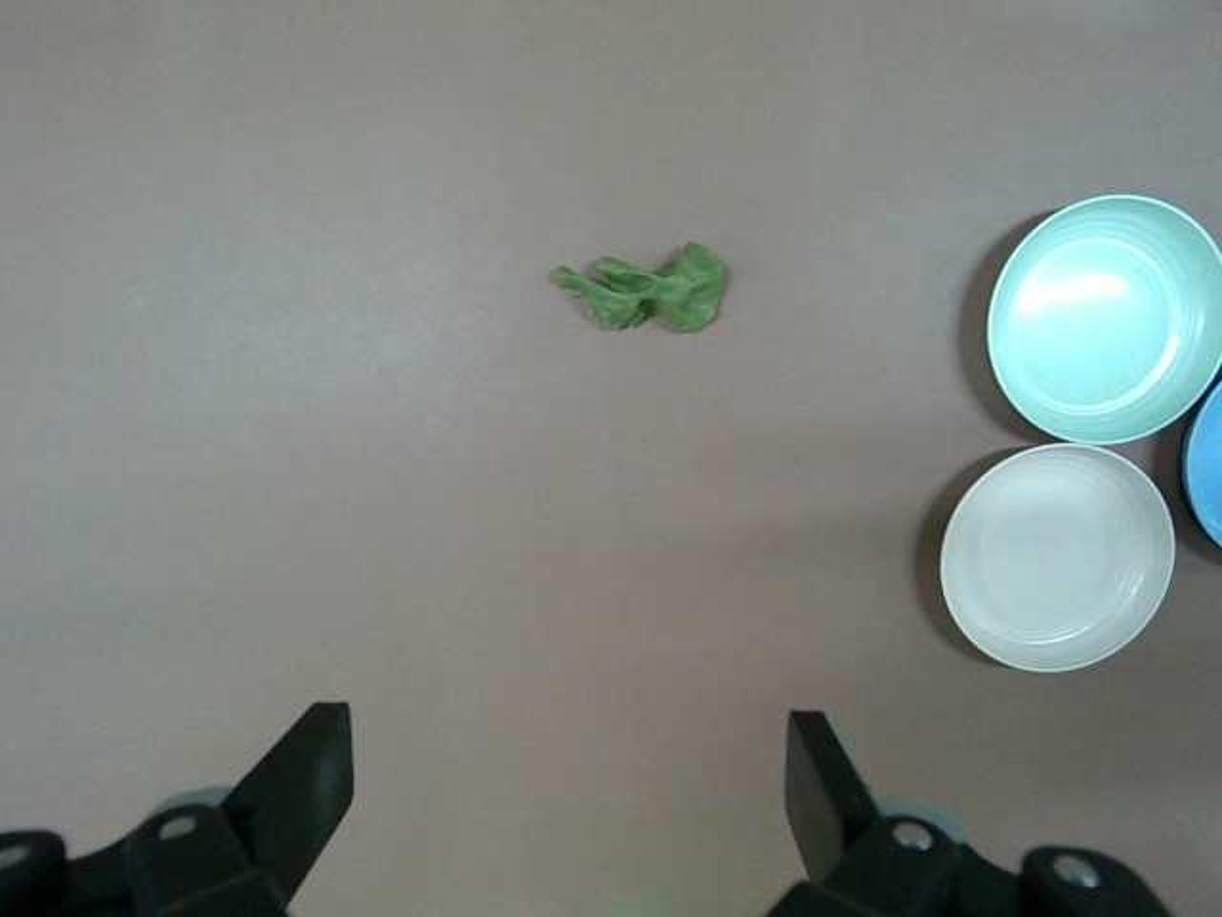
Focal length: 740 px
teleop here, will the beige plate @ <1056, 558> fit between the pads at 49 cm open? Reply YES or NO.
YES.
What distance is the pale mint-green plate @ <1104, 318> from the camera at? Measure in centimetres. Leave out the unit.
60.7
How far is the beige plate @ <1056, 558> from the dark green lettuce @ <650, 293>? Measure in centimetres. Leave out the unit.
41.9
